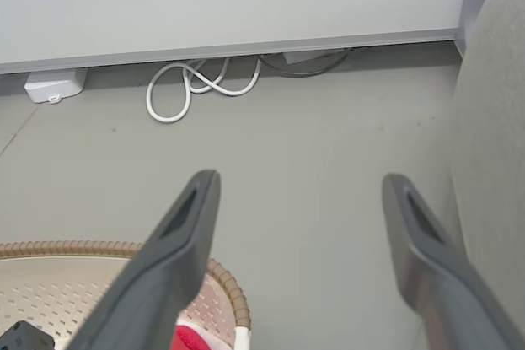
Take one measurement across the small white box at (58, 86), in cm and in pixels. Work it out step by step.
Real span: about 10.0 cm
Edges: (25, 89), (83, 84)
Apparent span = sqrt((83 - 25)^2 + (89 - 84)^2) = 58 px
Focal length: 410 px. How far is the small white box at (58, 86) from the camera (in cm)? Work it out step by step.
Depth = focal length * real span / apparent span = 410 * 10.0 / 58 = 70.7 cm
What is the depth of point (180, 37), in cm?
64.7
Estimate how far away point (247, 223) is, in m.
0.52
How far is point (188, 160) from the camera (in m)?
0.60
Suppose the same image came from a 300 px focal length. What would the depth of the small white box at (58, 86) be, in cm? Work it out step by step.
Depth = focal length * real span / apparent span = 300 * 10.0 / 58 = 51.7 cm
